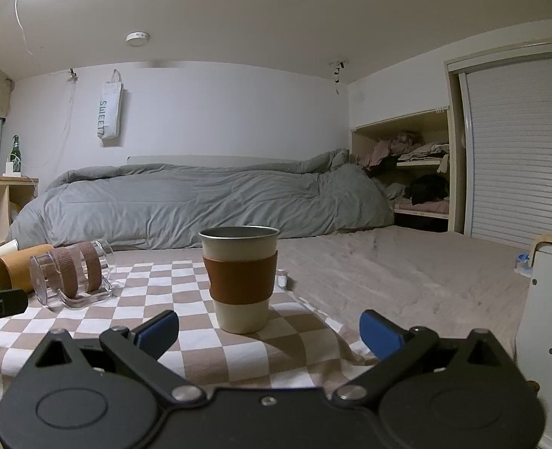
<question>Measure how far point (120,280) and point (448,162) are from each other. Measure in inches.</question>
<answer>about 54 inches</answer>
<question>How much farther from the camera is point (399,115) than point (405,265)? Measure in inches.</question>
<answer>about 26 inches</answer>
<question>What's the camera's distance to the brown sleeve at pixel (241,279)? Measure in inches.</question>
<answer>about 10 inches</answer>
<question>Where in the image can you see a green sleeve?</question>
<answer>green sleeve not found</answer>
